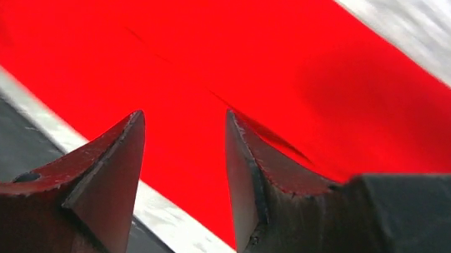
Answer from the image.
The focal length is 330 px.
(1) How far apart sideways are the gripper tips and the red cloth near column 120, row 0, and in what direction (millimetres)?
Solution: Left by 54 mm.
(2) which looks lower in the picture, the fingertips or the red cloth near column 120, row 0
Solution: The fingertips.
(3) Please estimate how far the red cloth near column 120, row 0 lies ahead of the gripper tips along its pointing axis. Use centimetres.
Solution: 12.9 cm.
